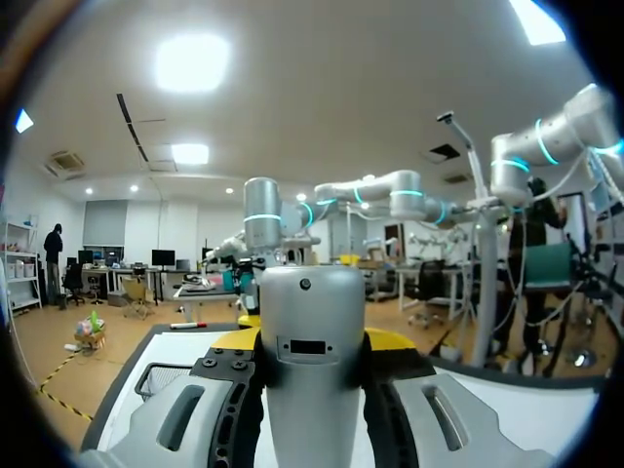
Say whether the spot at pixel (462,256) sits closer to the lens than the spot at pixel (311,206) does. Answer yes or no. no
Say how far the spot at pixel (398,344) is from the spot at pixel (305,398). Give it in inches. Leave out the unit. 1.9
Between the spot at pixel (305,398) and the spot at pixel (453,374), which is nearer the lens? spot at pixel (305,398)
